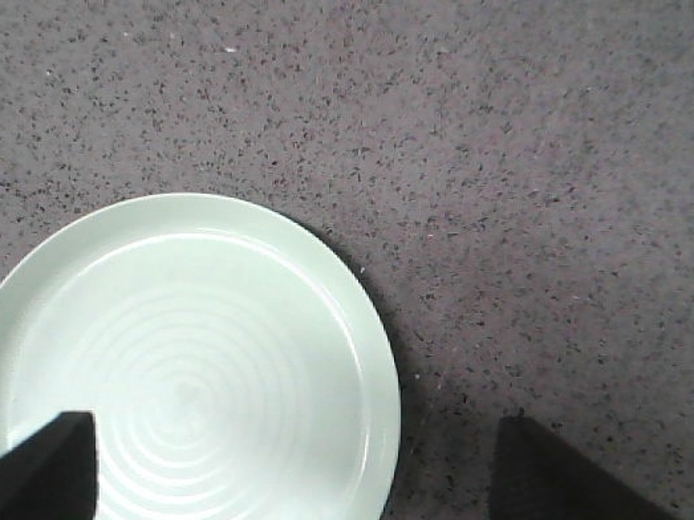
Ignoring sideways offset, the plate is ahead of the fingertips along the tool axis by 15.9 centimetres.
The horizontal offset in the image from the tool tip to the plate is 4.4 centimetres left.
